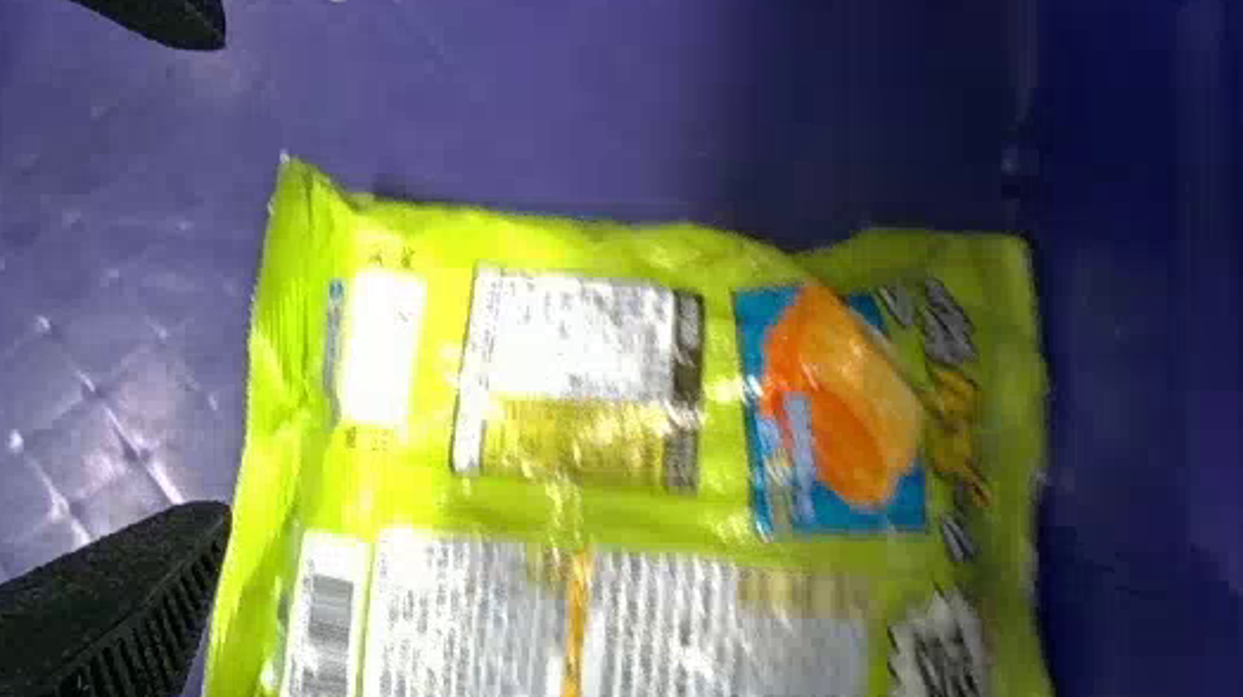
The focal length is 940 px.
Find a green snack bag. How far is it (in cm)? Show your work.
Pixel: (632, 491)
Edge pixels: (242, 461), (1035, 539)
Size in pixels = √((1035 - 242)² + (539 - 461)²) = 797 px
Real size ≈ 23.2 cm
Distance = focal length × real size / size in pixels = 940 × 23.2 / 797 = 27.4 cm
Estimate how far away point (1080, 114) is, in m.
0.291
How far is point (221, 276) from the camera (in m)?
0.307
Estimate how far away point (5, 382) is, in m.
0.300
